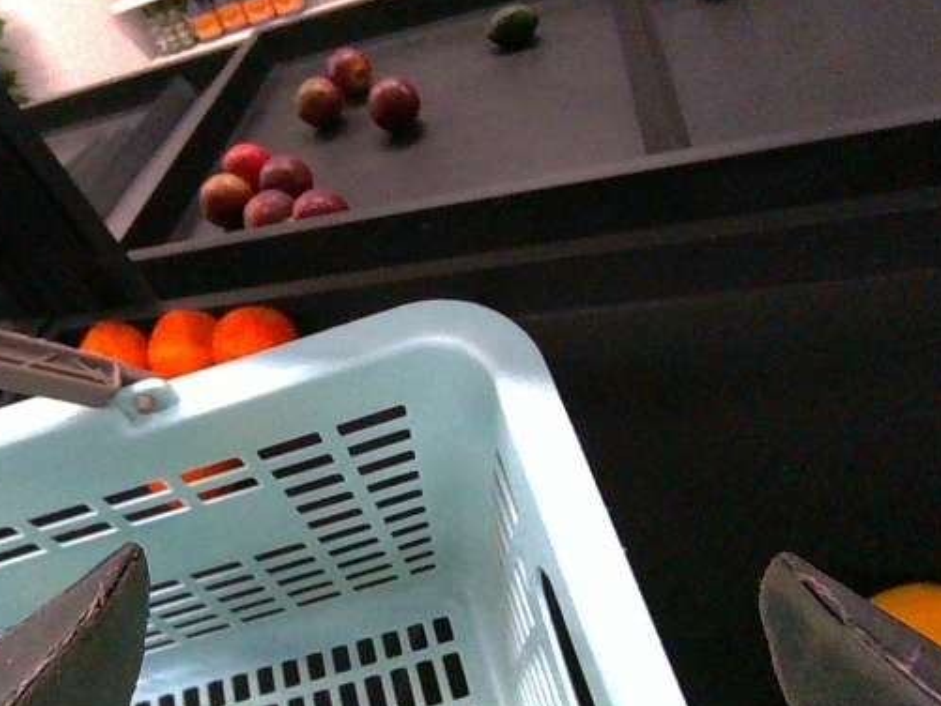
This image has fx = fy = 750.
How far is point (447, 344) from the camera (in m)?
0.245
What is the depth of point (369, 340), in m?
0.250
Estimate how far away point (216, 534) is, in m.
0.308
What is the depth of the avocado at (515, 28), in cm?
118.1
